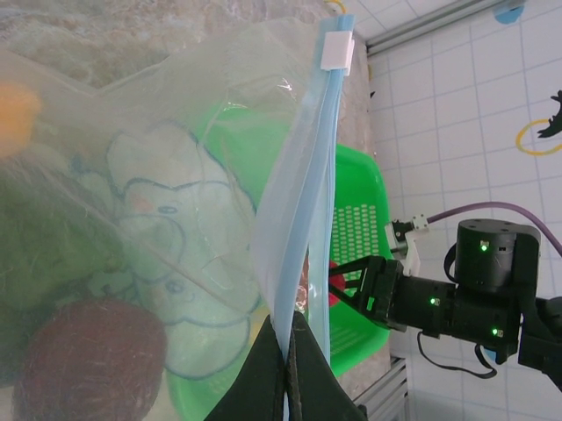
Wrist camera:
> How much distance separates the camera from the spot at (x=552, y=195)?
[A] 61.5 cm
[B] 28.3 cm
A
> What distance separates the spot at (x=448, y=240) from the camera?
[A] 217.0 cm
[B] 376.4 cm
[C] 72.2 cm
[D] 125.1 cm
C
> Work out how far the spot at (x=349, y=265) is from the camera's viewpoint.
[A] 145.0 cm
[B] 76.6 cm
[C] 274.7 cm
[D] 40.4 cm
D
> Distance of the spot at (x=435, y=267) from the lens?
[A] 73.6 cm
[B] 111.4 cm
A
